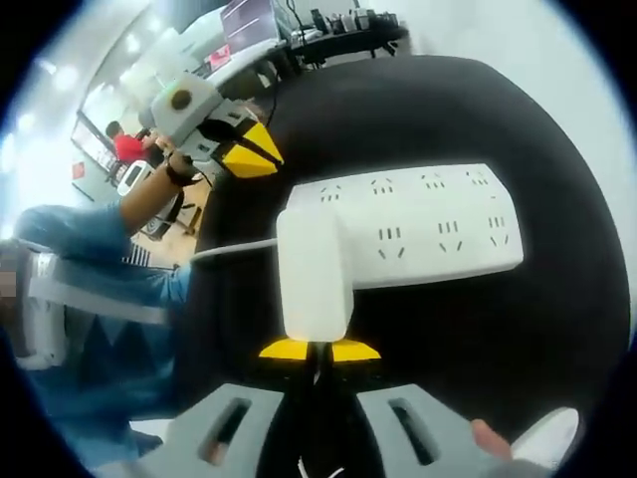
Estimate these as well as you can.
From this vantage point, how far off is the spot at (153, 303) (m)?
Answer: 0.327 m
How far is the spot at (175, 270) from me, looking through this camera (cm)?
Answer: 47.1 cm
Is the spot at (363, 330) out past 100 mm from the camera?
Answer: Yes
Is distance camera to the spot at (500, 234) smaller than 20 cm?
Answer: Yes
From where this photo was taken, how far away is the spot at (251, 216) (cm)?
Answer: 24.2 cm
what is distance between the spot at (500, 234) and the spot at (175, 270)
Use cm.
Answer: 64.3 cm
